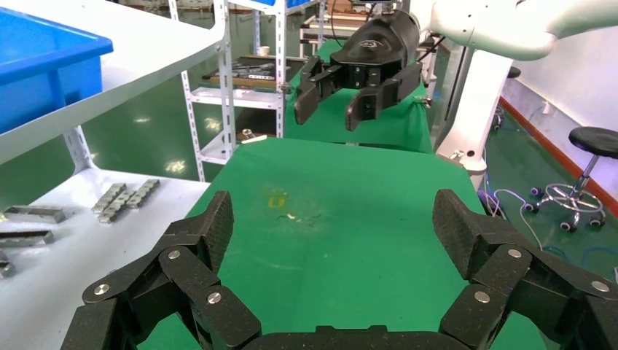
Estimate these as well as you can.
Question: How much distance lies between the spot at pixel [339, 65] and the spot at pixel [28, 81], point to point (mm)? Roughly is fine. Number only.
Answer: 285

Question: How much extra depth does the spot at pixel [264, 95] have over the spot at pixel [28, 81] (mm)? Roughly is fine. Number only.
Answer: 1099

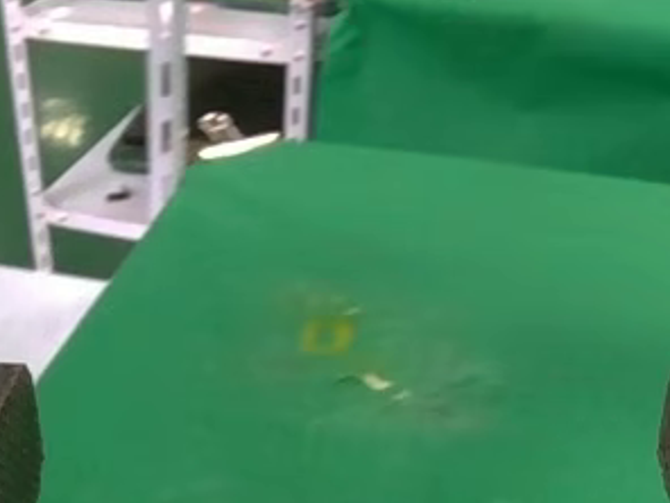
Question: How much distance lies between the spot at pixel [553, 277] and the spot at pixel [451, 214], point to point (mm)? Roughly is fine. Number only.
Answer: 100

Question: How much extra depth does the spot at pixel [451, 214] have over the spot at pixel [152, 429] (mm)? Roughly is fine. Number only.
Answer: 221

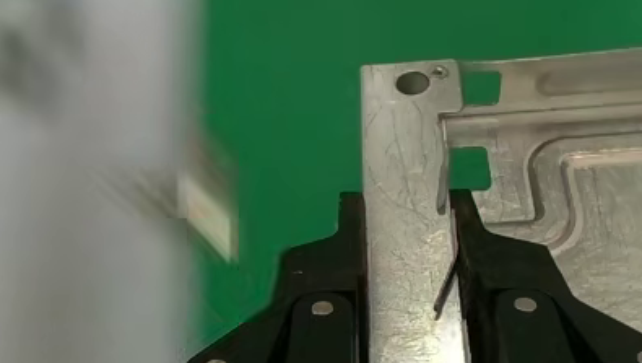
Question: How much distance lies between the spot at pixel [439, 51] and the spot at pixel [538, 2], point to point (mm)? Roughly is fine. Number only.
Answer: 56

